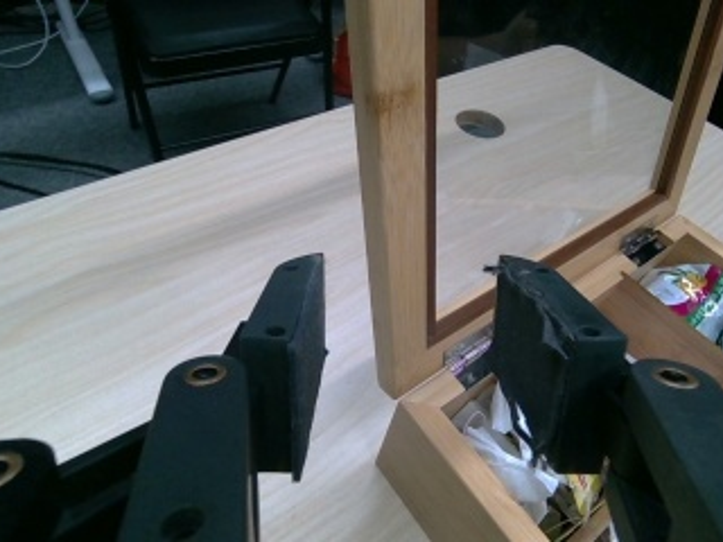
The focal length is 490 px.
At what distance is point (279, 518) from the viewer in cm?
23.6

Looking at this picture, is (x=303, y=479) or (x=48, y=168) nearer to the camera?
(x=303, y=479)

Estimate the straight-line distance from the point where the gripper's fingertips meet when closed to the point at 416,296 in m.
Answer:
0.069

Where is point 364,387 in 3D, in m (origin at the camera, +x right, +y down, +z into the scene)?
(0.002, 0.068, 0.285)

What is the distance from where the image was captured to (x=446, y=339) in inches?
8.08

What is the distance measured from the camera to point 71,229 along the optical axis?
33.9 cm

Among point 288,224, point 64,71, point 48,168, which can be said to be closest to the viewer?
point 288,224

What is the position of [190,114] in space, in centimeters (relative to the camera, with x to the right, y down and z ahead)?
(-51.2, -47.2, 148.0)

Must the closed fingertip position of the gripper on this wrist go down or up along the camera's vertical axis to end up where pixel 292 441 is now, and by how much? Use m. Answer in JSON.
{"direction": "down", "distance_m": 0.019}

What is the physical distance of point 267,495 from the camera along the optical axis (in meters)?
0.241

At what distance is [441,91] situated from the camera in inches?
6.23

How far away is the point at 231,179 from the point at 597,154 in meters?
0.266

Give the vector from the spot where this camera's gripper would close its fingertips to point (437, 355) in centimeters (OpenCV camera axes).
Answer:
(2.0, 2.8, 9.3)

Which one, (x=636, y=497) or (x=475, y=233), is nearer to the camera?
(x=636, y=497)

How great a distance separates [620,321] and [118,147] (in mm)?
1425

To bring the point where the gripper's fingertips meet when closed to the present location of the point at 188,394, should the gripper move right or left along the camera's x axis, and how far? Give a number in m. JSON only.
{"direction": "left", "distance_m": 0.035}

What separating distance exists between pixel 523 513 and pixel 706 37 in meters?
0.240

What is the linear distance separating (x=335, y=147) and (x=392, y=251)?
28.6 cm

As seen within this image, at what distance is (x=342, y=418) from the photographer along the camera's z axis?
10.69 inches

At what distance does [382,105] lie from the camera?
137 mm

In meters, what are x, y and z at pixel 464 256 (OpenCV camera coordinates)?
(0.042, -0.006, 0.201)

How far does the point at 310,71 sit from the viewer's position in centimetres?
170.8

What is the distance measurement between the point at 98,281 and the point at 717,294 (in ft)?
1.224

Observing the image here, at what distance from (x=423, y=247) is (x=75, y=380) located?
0.214m

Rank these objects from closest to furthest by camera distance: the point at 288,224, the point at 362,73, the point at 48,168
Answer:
the point at 362,73 < the point at 288,224 < the point at 48,168

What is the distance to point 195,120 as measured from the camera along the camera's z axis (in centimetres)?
146.0

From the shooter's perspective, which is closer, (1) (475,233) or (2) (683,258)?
(1) (475,233)
